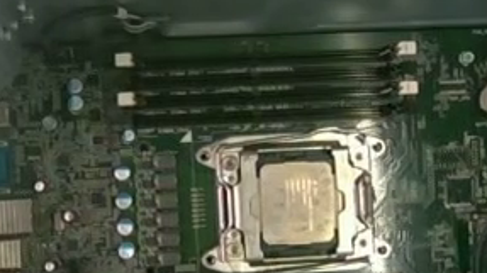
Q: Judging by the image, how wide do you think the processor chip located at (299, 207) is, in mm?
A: approximately 41 mm
